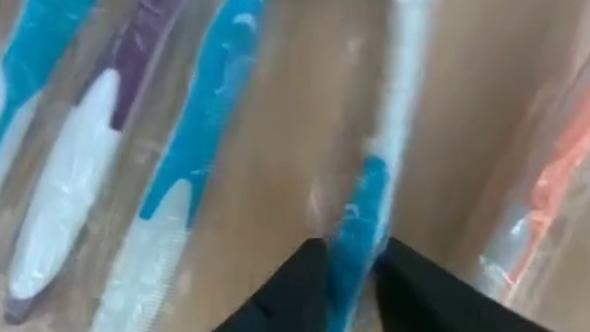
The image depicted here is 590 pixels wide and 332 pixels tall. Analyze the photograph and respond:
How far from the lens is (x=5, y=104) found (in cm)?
10.9

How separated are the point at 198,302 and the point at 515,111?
83 mm

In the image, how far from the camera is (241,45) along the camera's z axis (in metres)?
0.100

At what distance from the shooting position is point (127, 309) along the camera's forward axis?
0.111m

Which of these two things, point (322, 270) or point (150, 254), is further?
point (150, 254)

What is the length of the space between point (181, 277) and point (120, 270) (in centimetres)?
1.5

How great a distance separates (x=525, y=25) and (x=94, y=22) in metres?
0.092

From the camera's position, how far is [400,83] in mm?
96

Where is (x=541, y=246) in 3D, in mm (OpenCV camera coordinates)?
(53, 17, 97)

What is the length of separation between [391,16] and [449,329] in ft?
0.201

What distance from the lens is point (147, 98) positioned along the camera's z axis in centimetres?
10.4

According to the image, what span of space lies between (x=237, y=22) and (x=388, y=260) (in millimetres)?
58

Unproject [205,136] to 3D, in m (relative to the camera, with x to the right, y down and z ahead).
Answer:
(-0.019, -0.006, 0.104)

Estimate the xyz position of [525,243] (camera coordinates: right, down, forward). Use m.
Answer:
(0.049, 0.016, 0.097)

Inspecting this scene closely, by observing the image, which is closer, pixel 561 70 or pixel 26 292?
pixel 561 70

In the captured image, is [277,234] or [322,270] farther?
[277,234]

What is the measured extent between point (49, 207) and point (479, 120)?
0.099 m

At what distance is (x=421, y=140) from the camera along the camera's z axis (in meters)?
0.099

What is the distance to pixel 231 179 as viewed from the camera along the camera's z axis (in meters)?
0.107

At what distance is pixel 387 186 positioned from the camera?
0.099m

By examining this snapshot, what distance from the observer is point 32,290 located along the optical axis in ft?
0.382
